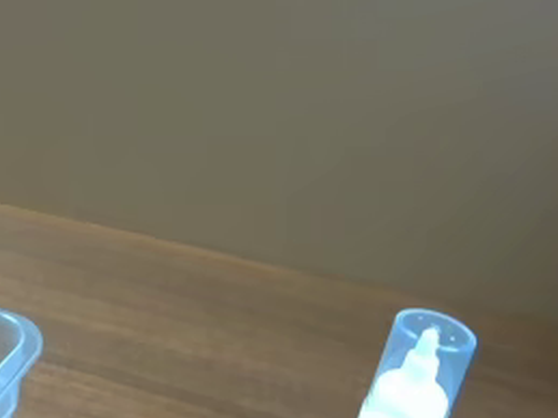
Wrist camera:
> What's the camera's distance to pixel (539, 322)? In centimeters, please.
Depth: 64.4 centimeters.
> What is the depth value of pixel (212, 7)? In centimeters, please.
Pixel (212, 7) sits about 56.3 centimeters away.
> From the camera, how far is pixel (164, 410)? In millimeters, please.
Somewhere near 411 millimeters.
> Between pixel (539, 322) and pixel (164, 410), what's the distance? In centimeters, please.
Approximately 36.7 centimeters.
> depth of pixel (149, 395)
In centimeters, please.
Looks like 42.1 centimeters.
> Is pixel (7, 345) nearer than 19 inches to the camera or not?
Yes
